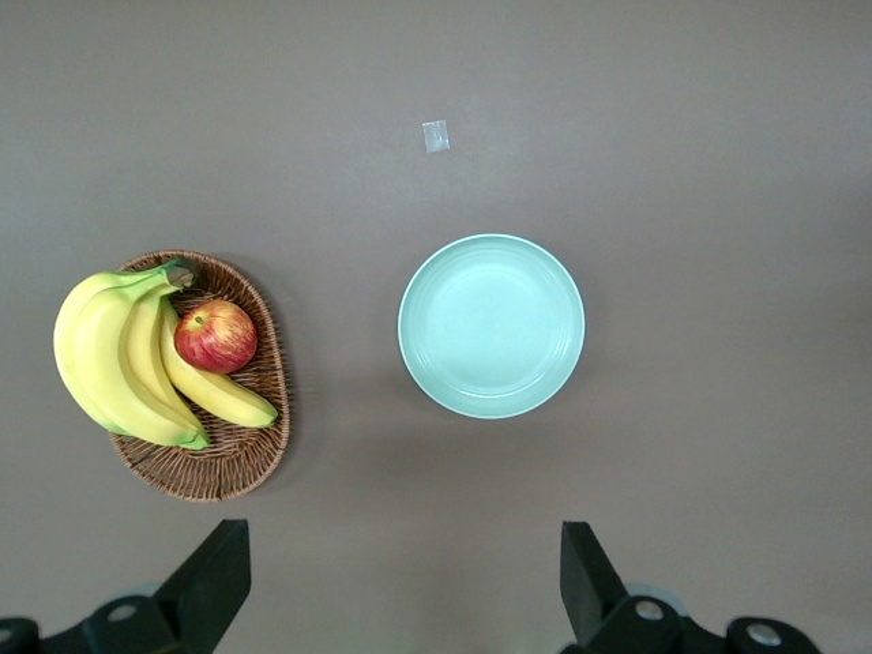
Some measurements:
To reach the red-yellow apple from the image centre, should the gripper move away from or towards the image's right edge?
away from

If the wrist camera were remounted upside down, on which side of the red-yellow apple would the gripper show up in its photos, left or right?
left

